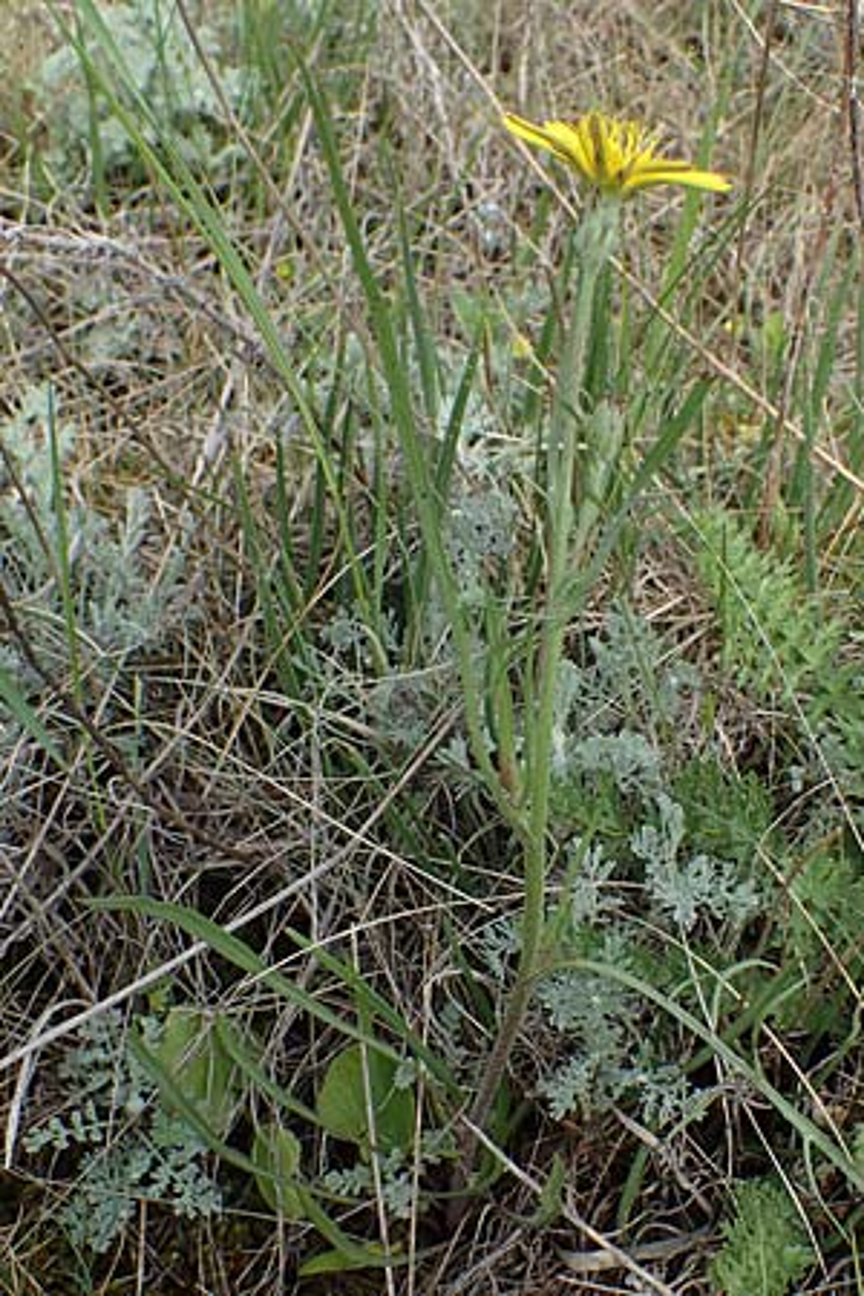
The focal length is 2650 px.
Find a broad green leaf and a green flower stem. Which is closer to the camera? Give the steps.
Broad green leaf: at (200, 1064), depth ≈ 59.8 cm
Green flower stem: at (551, 649), depth ≈ 49.4 cm
Compare the depths: 49.4 < 59.8
Closer: green flower stem
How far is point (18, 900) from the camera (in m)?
0.622
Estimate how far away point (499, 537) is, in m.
0.652
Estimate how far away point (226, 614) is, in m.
0.667
